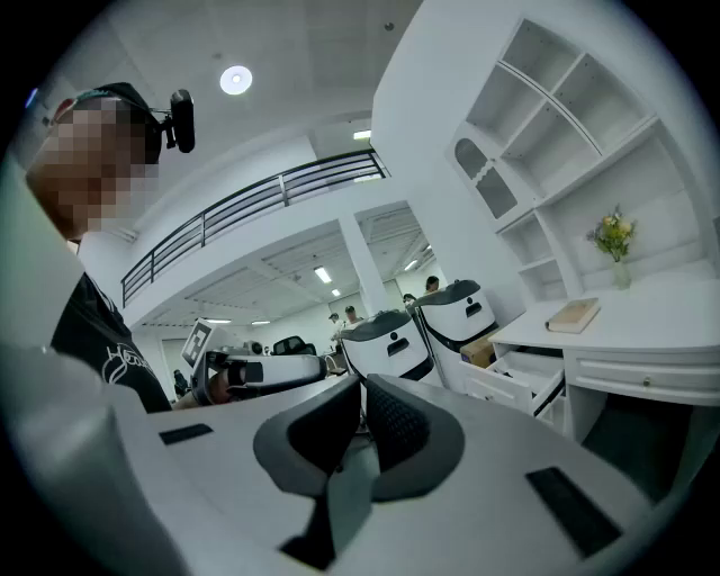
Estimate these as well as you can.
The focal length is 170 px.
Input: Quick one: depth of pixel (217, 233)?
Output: 220.6 cm, roughly.
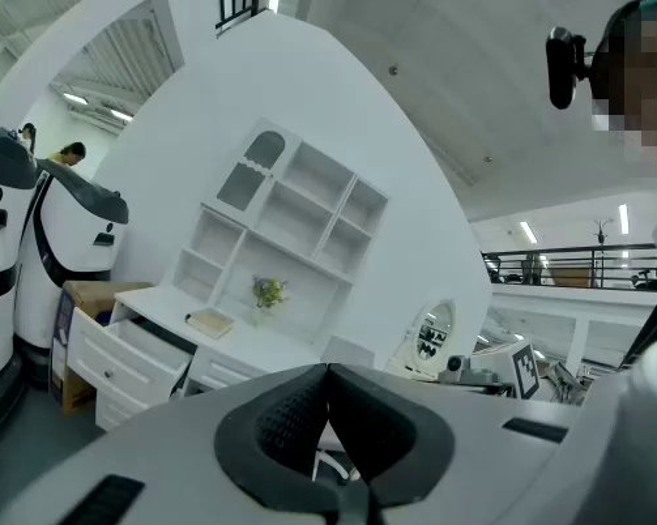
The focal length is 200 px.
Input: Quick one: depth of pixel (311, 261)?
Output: 115.8 cm, roughly.
